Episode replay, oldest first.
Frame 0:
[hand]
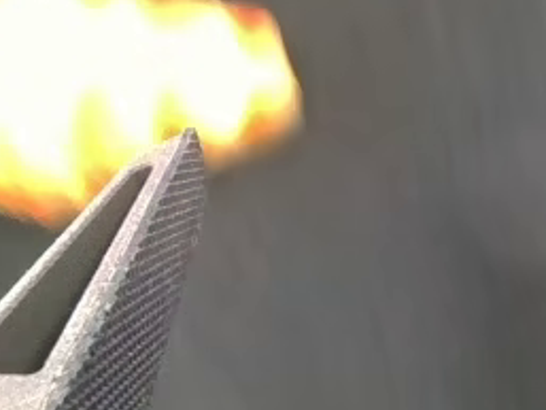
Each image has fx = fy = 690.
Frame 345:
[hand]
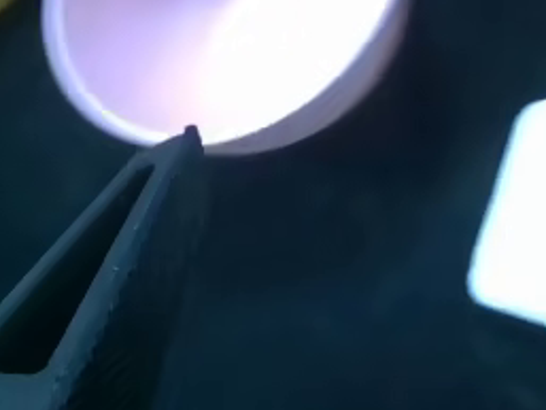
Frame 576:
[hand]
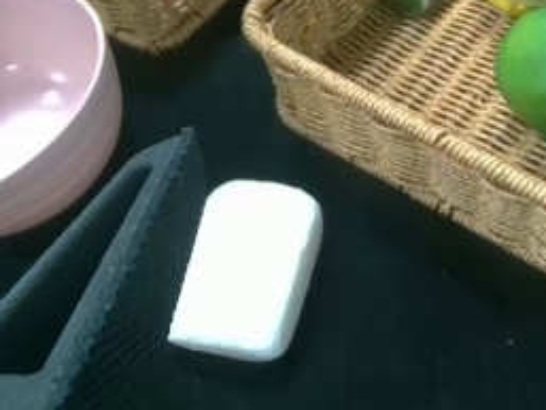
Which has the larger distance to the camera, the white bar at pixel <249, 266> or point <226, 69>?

point <226, 69>

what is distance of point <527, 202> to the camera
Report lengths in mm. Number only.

268

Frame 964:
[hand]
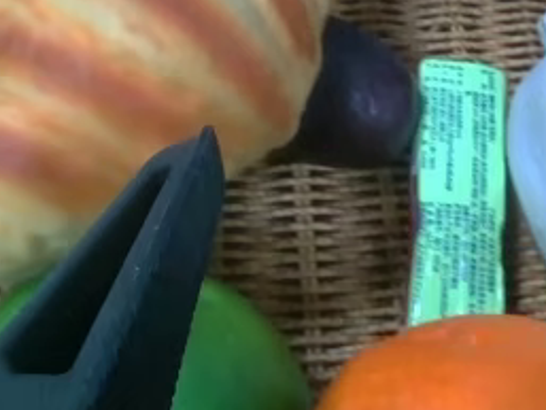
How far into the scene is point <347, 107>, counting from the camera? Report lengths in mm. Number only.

205

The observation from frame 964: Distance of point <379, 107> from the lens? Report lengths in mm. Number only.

207

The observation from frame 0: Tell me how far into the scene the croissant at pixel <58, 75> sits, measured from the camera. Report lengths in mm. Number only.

244

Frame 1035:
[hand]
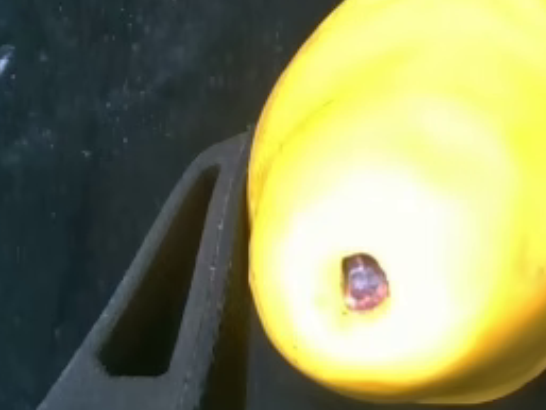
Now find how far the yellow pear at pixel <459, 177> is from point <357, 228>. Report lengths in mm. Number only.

14

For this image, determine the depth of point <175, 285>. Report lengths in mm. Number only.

110

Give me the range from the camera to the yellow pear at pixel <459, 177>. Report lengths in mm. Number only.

82

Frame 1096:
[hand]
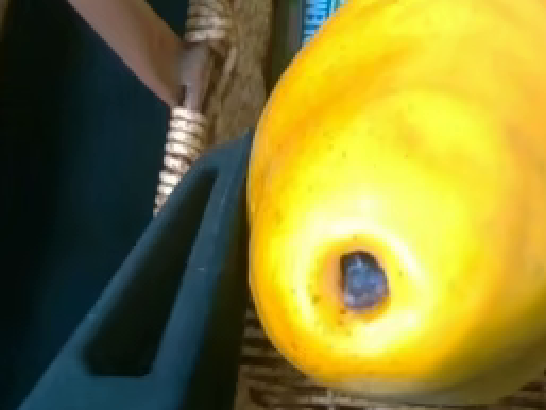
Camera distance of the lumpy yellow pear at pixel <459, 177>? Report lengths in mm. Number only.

78

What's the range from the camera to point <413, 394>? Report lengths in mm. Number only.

85

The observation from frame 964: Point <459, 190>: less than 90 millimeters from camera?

No

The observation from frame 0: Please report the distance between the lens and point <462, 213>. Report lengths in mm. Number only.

245

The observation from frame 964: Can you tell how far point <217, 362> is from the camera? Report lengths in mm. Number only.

144

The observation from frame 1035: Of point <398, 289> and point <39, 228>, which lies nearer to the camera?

point <398, 289>

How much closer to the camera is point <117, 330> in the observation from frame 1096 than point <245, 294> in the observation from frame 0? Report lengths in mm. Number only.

149

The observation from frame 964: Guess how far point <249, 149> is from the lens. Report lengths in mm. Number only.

161

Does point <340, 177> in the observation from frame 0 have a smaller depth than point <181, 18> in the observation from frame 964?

No

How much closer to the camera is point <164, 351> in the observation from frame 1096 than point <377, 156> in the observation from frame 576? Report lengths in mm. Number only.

253

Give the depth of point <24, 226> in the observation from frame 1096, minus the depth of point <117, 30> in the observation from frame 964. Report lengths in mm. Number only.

98

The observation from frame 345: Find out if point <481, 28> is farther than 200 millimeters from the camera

Yes

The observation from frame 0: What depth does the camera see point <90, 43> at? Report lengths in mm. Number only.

250

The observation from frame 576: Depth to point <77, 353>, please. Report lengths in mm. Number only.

87

